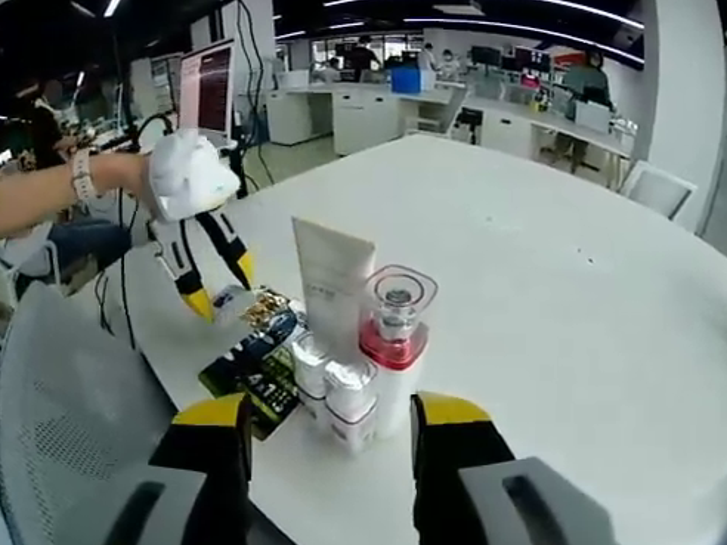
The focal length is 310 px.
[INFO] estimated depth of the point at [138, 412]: 0.246 m.
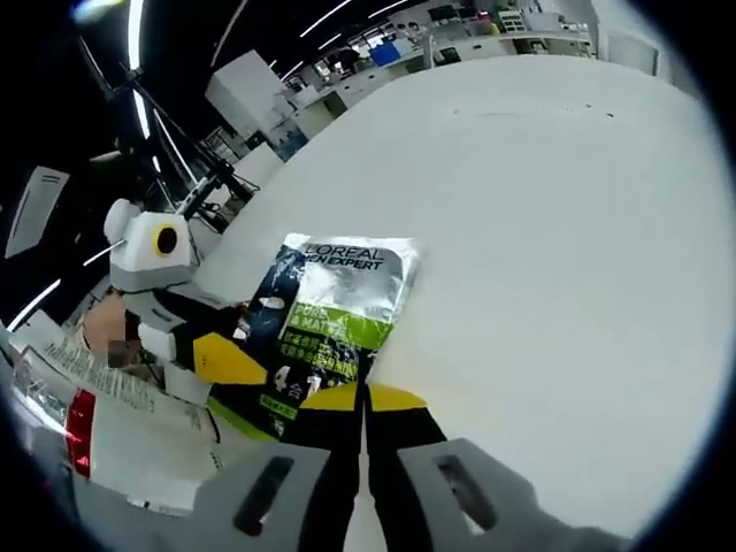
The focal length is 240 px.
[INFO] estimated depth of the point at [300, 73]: 3.499 m.
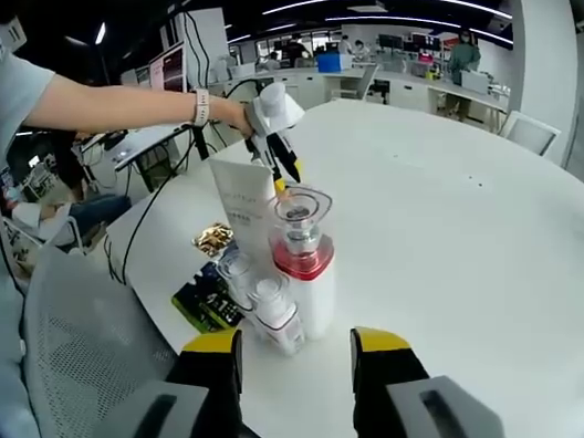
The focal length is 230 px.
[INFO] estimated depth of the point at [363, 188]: 0.430 m.
